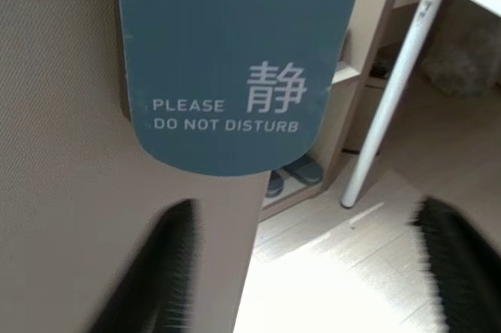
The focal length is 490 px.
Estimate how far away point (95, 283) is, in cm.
38.9
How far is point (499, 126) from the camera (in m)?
1.897
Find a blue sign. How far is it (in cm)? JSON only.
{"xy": [233, 19], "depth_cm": 18.9}
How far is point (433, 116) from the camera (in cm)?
187.1
